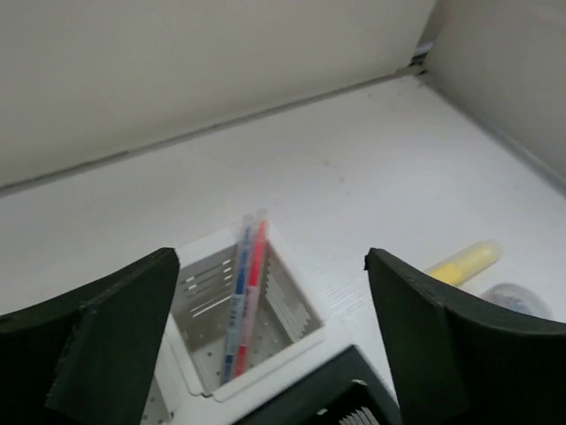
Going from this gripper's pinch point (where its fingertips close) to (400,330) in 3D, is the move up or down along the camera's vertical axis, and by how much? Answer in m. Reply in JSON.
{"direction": "down", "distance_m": 0.020}

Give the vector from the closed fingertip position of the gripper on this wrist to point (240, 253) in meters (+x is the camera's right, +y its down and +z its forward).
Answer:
(-0.024, 0.008, 0.081)

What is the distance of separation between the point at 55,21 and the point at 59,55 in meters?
0.031

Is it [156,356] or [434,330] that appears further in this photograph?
[156,356]

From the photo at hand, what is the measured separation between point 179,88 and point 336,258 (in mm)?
283

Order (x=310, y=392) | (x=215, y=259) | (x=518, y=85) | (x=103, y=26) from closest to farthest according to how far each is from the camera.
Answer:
(x=310, y=392), (x=215, y=259), (x=103, y=26), (x=518, y=85)

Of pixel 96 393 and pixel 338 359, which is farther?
pixel 338 359

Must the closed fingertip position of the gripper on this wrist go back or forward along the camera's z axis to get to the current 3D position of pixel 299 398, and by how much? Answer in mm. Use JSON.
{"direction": "forward", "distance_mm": 30}

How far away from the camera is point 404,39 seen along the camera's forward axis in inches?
22.28

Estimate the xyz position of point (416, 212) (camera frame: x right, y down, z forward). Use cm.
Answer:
(16.1, -0.6, 42.6)

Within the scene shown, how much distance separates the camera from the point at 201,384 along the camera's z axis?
17.9cm

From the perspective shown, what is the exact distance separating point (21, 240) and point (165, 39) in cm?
26.3

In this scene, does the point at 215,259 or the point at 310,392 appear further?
the point at 215,259

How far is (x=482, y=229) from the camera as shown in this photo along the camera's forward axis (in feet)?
1.376

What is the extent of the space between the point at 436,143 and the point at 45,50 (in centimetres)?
48.8

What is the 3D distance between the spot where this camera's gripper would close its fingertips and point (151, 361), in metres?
0.061

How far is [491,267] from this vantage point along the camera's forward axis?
389 millimetres

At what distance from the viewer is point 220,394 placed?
0.176m

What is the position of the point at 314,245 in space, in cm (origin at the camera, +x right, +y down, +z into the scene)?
(3.2, 3.1, 38.6)

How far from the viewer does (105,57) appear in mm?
361

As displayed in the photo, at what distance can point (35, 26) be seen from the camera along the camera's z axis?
31.2cm

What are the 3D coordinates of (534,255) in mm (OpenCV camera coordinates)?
(293, 45, 403)

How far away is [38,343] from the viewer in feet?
0.218

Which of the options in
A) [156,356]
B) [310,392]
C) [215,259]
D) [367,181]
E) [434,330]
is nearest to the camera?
[434,330]

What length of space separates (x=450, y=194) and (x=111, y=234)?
1.354 feet

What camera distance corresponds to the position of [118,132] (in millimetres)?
434

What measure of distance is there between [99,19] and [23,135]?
0.515 feet
